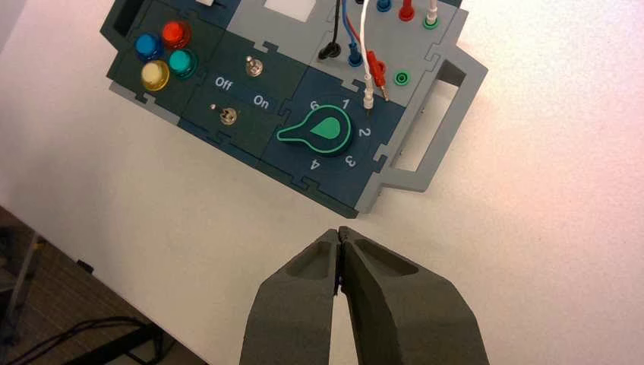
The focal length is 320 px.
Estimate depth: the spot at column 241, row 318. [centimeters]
Close to 38.7 cm.
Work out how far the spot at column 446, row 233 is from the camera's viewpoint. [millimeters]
Approximately 347 mm.
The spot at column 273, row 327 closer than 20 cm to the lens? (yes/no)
yes
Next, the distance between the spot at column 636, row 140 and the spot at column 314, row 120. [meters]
They're about 0.320 m apart.
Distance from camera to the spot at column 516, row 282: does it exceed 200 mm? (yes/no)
yes
